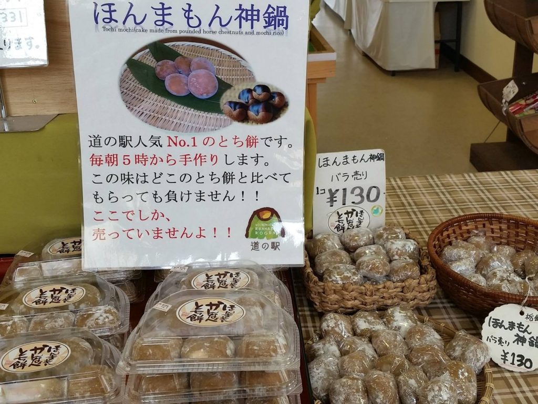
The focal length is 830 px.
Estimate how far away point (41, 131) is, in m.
1.12
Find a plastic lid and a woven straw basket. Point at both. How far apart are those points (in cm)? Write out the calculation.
Plastic lid: at (213, 334), depth ~ 94.8 cm
Woven straw basket: at (371, 291), depth ~ 109.3 cm
Difference in the image plane ~ 20.2 cm
Depth difference = 109.3 - 94.8 = 14.5 cm
Total distance = sqrt(difference in the image plane**2 + depth difference**2) = sqrt(20.2**2 + 14.5**2) = 24.9 cm
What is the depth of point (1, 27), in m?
1.07
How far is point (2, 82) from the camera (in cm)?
114.4
